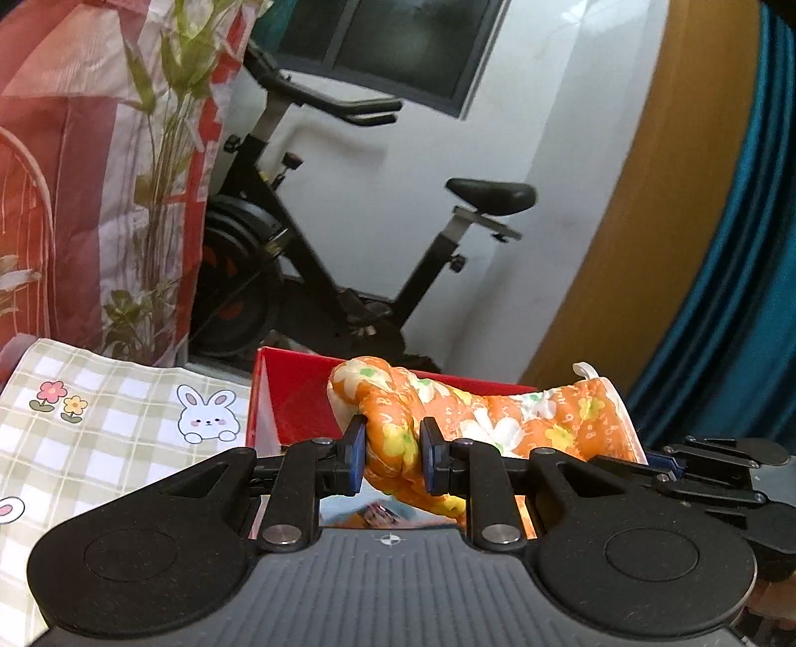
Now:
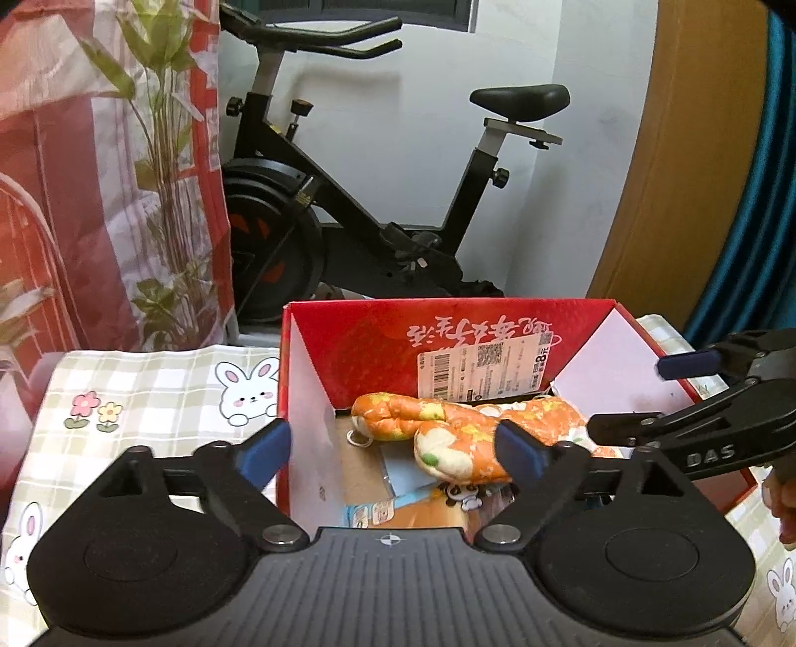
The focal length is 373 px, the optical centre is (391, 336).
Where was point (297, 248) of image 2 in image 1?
[257, 293]
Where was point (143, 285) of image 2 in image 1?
[116, 294]
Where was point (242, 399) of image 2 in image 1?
[198, 421]
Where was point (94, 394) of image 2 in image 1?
[62, 384]
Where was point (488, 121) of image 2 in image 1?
[457, 209]
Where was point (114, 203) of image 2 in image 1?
[110, 209]
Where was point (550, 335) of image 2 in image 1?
hidden
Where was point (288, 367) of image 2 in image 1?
[258, 399]
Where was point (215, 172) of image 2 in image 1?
[200, 204]
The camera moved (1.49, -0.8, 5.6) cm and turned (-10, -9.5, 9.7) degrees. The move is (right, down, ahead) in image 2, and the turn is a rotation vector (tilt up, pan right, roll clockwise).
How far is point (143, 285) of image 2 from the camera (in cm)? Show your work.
Same point in image 1: (116, 294)
Lens distortion: too large to triangulate
Depth by eye ≈ 53.6 cm
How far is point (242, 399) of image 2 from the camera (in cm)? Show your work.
Same point in image 1: (198, 421)
Lens distortion: too large to triangulate
Depth by eye ≈ 34.7 cm
